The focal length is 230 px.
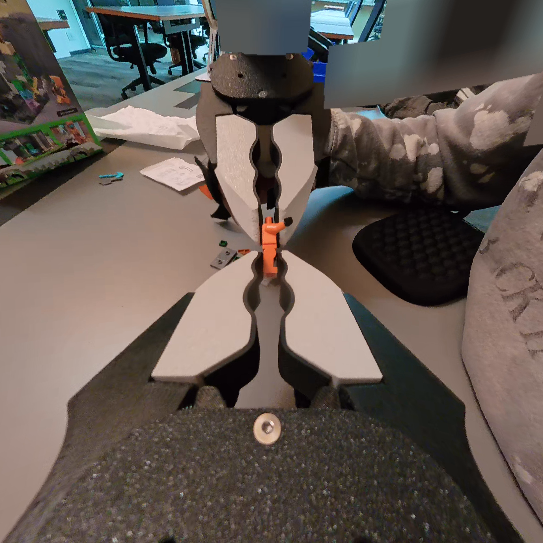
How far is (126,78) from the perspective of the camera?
3413 mm

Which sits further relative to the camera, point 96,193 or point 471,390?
point 96,193

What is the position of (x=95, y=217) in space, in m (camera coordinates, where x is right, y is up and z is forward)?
(-0.234, 0.072, 0.303)

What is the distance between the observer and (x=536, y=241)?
0.617 ft

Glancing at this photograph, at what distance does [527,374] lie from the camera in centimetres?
16.2

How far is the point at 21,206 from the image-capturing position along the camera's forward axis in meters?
0.307

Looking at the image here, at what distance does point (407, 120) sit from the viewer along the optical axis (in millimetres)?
305

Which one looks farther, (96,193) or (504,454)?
(96,193)

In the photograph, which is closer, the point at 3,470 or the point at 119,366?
the point at 119,366

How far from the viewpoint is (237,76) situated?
161mm

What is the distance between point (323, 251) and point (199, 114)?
0.192 m

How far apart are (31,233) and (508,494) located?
502 mm

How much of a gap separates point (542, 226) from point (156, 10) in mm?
3905

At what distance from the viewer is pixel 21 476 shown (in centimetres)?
14.0

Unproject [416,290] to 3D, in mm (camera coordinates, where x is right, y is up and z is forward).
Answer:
(150, -19, 235)

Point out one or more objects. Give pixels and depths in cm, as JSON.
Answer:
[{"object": "grey table", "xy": [103, 264], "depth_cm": 25.2}]

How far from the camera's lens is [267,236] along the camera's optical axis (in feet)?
0.436

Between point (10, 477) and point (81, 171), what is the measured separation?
404mm
